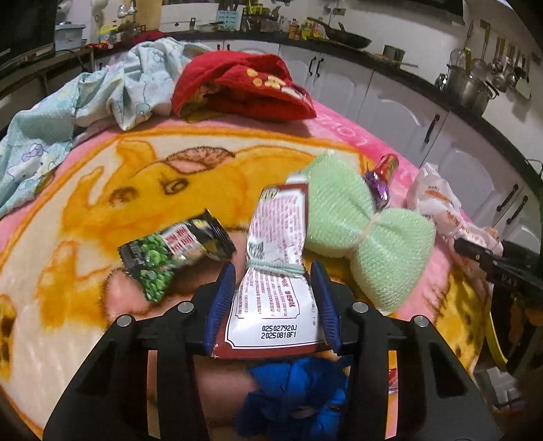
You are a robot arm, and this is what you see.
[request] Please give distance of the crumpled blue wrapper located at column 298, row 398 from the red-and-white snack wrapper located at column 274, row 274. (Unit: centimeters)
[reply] 7 cm
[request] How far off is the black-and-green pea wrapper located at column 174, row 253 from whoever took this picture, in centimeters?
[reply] 13 cm
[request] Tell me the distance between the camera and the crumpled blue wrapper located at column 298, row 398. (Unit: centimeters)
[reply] 7 cm
